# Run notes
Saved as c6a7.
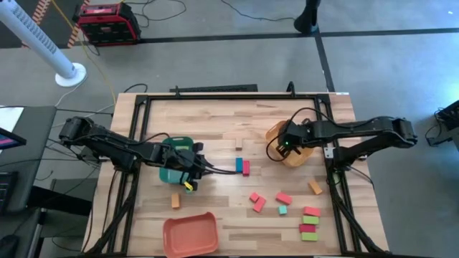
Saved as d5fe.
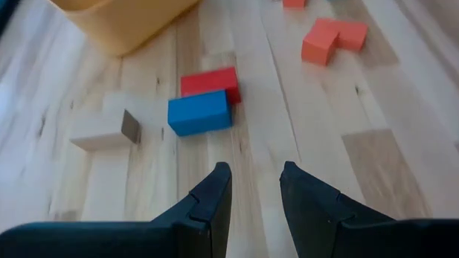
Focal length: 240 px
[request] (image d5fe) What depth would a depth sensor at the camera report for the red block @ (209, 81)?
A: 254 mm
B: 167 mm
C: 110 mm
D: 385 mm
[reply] A: 254 mm
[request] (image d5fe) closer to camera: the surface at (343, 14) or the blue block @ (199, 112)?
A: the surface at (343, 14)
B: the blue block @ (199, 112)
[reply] B: the blue block @ (199, 112)
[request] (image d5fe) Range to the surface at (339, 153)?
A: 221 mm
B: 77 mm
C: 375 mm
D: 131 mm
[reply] A: 221 mm
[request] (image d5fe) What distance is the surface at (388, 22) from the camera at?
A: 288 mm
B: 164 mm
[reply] A: 288 mm
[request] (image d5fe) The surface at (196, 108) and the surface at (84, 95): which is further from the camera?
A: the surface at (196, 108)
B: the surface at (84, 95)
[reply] B: the surface at (84, 95)
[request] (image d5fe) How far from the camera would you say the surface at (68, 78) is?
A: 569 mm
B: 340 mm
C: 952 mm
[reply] B: 340 mm
